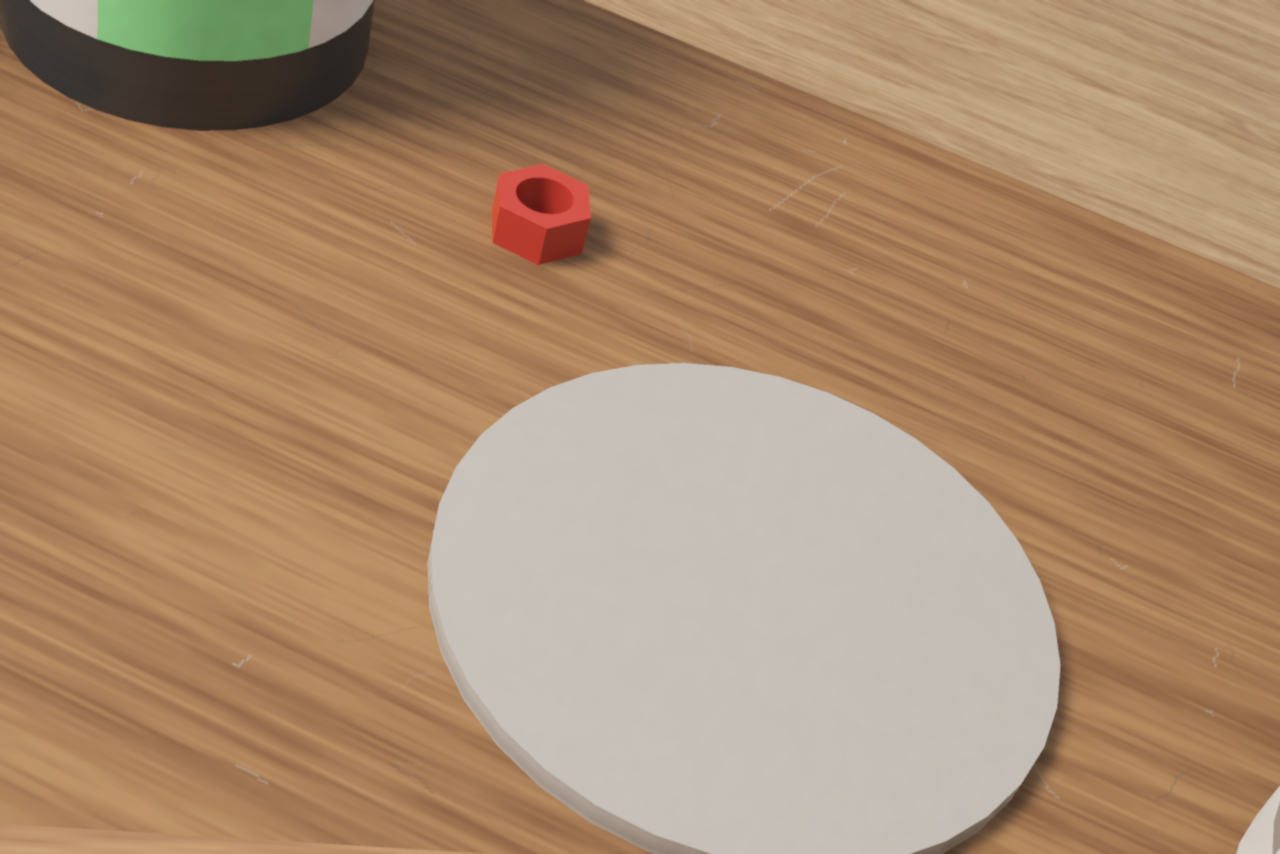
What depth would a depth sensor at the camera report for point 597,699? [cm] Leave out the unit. 24.8
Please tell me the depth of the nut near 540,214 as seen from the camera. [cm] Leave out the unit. 31.4
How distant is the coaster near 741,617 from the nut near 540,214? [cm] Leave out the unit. 8.8
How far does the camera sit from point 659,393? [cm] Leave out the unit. 29.4
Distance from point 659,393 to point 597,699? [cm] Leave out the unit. 6.4
